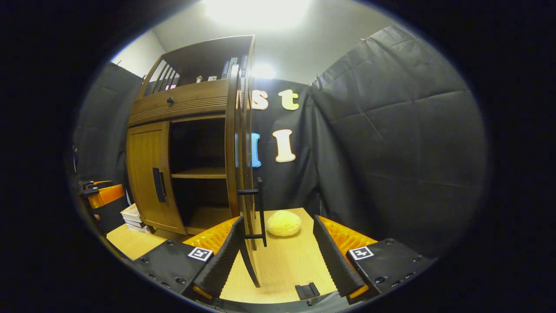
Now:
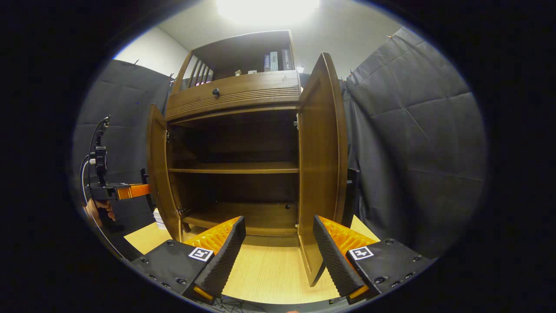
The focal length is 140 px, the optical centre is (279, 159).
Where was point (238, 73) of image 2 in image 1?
[199, 79]
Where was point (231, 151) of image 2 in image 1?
[188, 155]
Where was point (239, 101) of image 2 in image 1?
[188, 109]
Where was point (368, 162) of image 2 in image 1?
[326, 166]
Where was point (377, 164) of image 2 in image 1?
[335, 169]
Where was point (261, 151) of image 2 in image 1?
[215, 157]
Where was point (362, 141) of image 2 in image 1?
[321, 146]
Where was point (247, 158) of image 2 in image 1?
[201, 162]
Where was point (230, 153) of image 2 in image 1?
[187, 158]
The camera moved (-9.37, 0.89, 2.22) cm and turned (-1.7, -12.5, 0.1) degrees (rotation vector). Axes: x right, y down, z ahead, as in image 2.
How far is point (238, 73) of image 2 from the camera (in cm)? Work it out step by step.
Match in image 1: (199, 79)
Lens distortion: too large to triangulate
Depth ≈ 63.8 cm
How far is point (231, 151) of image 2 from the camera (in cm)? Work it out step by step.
Match in image 1: (188, 155)
Lens distortion: too large to triangulate
Depth ≈ 73.5 cm
